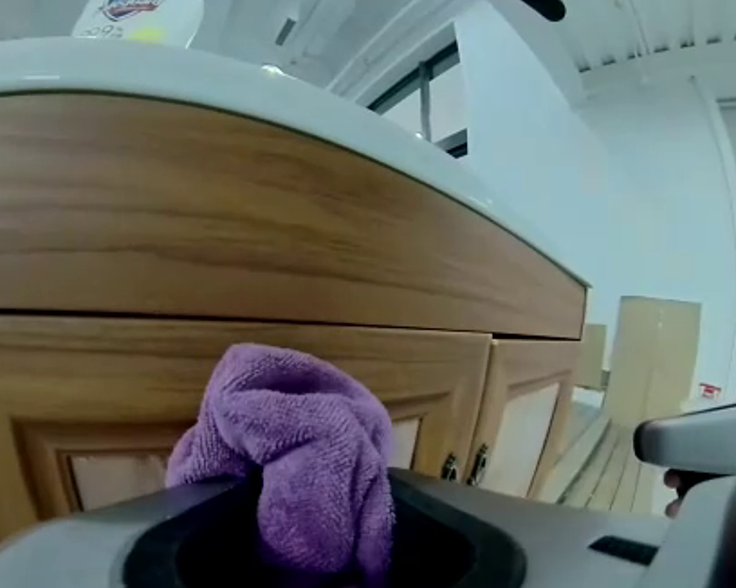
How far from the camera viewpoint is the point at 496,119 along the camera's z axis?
8.592 feet

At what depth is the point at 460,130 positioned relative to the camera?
324.7 centimetres

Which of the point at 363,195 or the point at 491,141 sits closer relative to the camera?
the point at 363,195

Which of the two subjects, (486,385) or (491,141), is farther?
(491,141)

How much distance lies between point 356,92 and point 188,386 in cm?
568.0

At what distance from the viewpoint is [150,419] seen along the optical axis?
6.6 centimetres

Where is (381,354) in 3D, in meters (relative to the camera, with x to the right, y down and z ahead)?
(0.006, 0.027, 0.122)

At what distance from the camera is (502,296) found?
18.8cm

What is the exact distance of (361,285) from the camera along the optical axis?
11.4 cm

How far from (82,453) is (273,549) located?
7.5 centimetres

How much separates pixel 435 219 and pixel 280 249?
0.085 m

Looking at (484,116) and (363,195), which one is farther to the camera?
(484,116)

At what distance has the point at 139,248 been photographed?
6.5 cm

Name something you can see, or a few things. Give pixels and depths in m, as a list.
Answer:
- purple cloth [293,464]: 0.063 m

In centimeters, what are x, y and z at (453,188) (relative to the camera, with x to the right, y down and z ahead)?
(4.8, -5.9, 15.1)

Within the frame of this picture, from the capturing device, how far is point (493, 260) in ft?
0.586

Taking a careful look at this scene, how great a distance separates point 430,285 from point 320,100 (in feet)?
0.321

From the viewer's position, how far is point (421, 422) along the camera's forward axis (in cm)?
15.0
